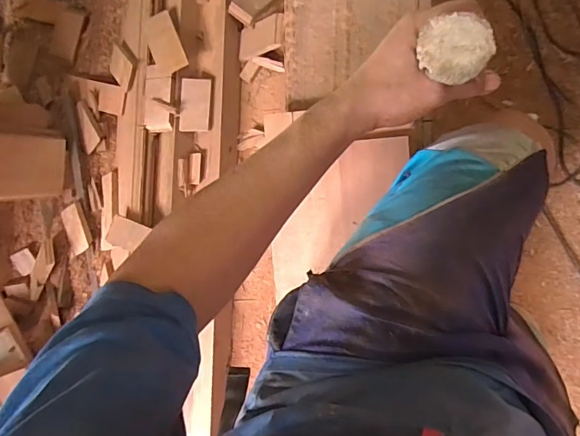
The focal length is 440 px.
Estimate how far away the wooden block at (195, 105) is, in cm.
69.8
